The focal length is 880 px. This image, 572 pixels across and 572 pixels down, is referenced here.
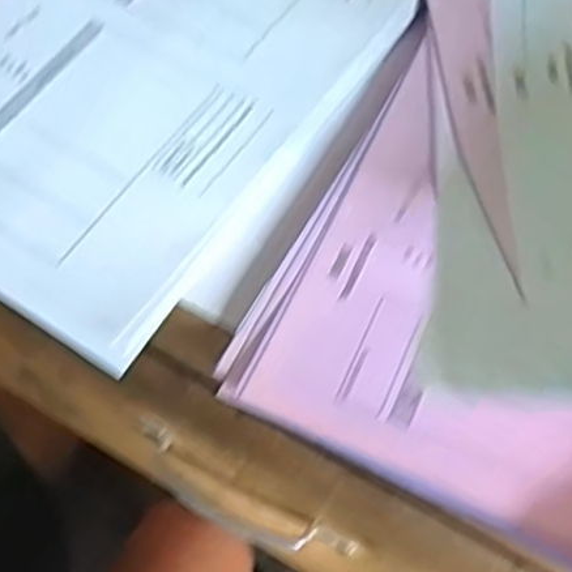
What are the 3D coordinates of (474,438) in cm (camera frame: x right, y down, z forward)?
(8.6, 7.1, 40.5)

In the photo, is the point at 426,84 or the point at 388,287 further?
the point at 426,84

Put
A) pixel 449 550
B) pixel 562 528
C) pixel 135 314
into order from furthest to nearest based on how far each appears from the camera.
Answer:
1. pixel 449 550
2. pixel 135 314
3. pixel 562 528

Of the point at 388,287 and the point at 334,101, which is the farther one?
the point at 334,101

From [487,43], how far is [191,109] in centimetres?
17.2

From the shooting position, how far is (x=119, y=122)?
1.638 feet

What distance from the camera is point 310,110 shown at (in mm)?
508

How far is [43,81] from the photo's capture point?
1.701 feet

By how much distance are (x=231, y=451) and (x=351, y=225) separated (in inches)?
6.66

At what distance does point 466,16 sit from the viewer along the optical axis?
0.538 meters

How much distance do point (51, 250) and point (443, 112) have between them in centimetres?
22.5

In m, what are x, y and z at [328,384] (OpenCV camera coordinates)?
(0.020, 0.047, 0.414)

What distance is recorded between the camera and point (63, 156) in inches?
19.25

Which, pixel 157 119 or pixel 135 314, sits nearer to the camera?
pixel 135 314

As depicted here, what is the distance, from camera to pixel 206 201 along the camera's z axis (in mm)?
470

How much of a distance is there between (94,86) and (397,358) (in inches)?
9.44

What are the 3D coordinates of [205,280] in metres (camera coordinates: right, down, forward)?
(-0.043, -0.002, 0.466)

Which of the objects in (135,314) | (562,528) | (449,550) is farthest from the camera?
(449,550)

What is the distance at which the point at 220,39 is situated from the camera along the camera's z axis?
1.746ft

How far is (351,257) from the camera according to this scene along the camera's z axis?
453 millimetres

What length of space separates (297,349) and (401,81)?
0.595ft

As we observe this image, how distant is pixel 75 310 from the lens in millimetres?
433

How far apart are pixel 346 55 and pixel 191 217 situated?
0.142 metres
